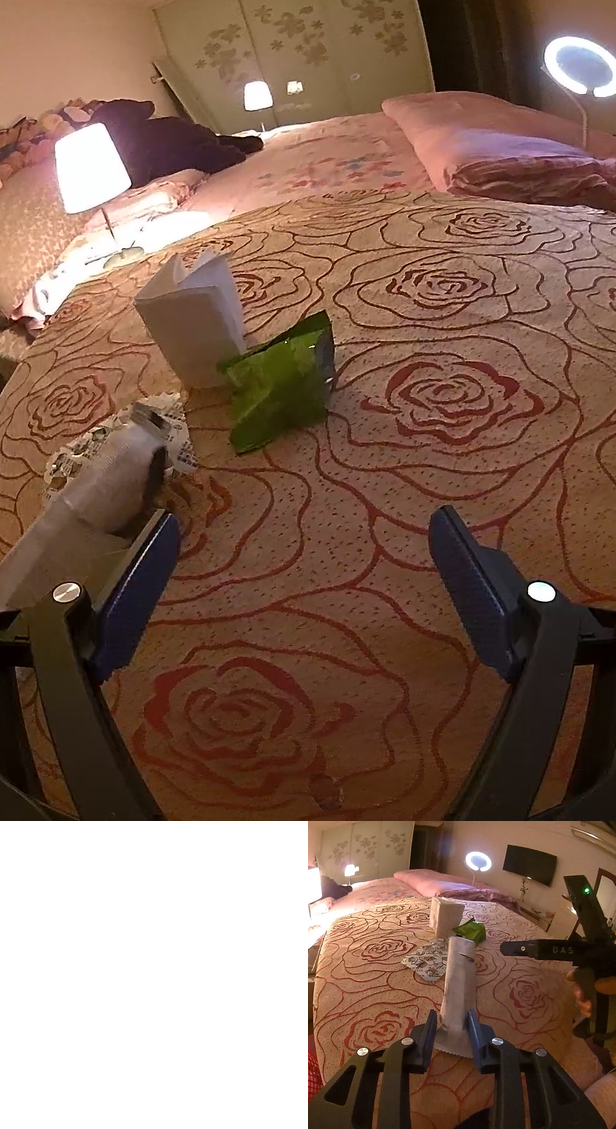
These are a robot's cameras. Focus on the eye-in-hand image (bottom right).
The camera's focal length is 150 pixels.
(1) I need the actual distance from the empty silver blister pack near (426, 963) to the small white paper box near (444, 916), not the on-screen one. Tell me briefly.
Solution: My estimate is 8.8 centimetres.
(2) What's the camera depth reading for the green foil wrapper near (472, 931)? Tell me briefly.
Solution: I'd estimate 24.8 centimetres.
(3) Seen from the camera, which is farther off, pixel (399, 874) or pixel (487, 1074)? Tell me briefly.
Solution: That's pixel (399, 874).
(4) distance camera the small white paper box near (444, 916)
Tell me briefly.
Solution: Maybe 22.1 centimetres.
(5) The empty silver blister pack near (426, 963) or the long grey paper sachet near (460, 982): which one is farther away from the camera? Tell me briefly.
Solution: The empty silver blister pack is further away.
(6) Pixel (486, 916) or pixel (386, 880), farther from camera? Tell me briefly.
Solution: Pixel (386, 880).
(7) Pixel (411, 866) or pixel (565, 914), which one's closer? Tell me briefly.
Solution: Pretty sure it's pixel (565, 914).
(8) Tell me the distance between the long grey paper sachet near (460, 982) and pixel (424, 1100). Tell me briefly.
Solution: Around 11.1 centimetres, point to point.
